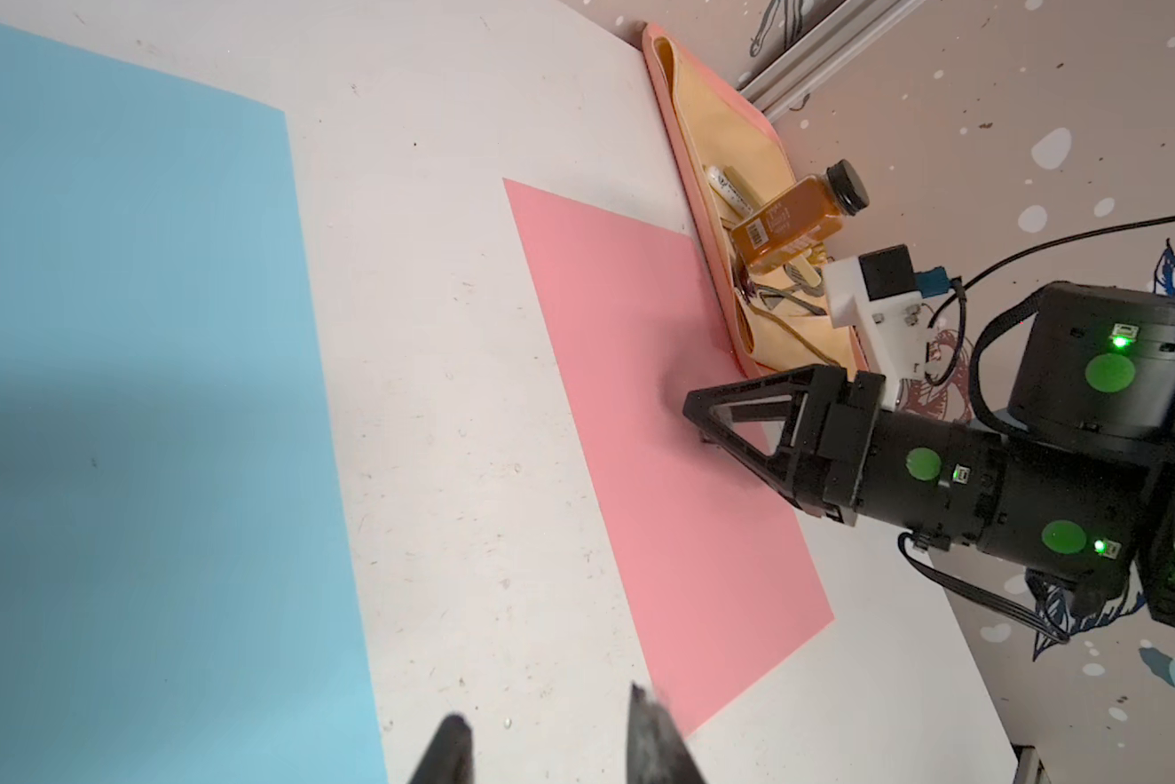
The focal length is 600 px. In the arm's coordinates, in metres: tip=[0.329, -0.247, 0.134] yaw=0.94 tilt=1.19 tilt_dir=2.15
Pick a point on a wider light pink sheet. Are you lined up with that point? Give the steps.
Wider light pink sheet: at (711, 555)
Spot straight below the gripper: (271, 769)
Gap right in the image ≈ 0.229 m
Gap up in the image ≈ 0.110 m
Image right, in the arm's axes = (cos(yaw), sin(yaw)) = (cos(0.94), sin(0.94)) = (0.590, 0.808)
Image up, in the arm's axes = (-sin(yaw), cos(yaw)) = (-0.808, 0.590)
Move = gap right × image right + gap up × image up = 0.229 × (0.590, 0.808) + 0.110 × (-0.808, 0.590) = (0.046, 0.250) m
New position = tip + move = (0.329, -0.247) + (0.046, 0.250) = (0.375, 0.003) m
Distance to move = √(0.046² + 0.250²) = 0.254 m
Lined up (within 0.02 m)? 0.254 ≥ 0.02, so no
